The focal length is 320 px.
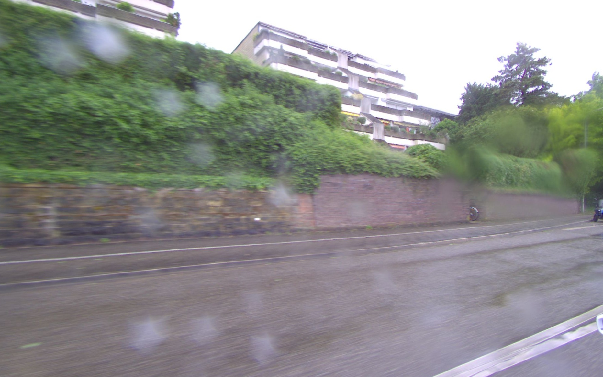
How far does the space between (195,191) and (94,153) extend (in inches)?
103

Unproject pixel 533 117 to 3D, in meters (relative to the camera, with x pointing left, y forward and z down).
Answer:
(-23.81, 32.65, -6.95)

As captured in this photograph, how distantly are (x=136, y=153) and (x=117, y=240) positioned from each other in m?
2.34

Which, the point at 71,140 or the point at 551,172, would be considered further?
the point at 551,172

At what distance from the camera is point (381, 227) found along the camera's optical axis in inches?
447

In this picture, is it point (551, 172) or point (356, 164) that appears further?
point (551, 172)

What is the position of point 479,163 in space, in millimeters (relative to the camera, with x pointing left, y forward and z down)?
(-9387, 16749, -1247)

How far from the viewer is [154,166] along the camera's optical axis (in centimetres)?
894

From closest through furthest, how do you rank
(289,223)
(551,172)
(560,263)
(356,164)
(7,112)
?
(560,263) → (7,112) → (289,223) → (356,164) → (551,172)

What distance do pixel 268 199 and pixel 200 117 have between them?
3.09 m

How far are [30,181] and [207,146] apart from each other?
420 centimetres

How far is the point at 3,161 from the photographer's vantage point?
7.43 meters

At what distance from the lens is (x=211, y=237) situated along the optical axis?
8765 millimetres

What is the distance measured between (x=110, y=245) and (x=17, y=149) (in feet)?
10.4

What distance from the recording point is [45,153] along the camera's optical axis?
7825 millimetres

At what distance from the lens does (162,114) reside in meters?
9.02

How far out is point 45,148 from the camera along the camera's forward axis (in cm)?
781

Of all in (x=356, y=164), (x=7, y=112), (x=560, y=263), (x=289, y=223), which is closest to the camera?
(x=560, y=263)

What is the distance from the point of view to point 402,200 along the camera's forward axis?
42.9ft

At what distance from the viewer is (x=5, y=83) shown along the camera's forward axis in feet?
24.5

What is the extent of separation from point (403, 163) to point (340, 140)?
10.2 feet

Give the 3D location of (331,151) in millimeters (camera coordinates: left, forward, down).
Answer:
(-1027, 10915, -1211)
